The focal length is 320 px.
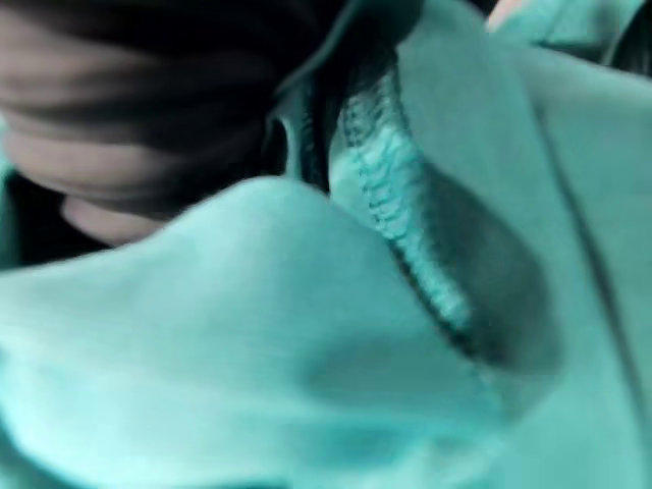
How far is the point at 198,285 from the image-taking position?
1.99 inches

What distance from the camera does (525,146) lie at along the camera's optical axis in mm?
65

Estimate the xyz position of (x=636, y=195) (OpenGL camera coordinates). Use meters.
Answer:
(0.050, 0.010, -0.049)

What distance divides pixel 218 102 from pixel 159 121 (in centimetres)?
1.4

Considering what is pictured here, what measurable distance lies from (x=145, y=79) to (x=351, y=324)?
5.9 centimetres

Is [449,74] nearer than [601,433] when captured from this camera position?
No

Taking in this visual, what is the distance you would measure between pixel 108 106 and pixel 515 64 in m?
0.08

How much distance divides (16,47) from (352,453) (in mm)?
88

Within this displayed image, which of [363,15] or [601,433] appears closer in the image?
[601,433]

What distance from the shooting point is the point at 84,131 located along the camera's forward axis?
0.07 metres

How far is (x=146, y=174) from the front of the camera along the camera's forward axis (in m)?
0.08

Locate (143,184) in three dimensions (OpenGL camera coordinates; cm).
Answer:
(-4.3, 1.9, -8.2)

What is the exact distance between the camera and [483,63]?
0.07 m

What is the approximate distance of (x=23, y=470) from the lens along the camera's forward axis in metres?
0.06

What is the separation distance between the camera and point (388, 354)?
5.7cm

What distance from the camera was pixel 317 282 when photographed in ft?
0.18

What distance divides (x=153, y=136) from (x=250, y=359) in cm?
5.3

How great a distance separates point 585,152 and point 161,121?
8.6 cm

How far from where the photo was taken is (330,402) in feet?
0.21

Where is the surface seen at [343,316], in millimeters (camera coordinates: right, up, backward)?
(6, -11, -62)
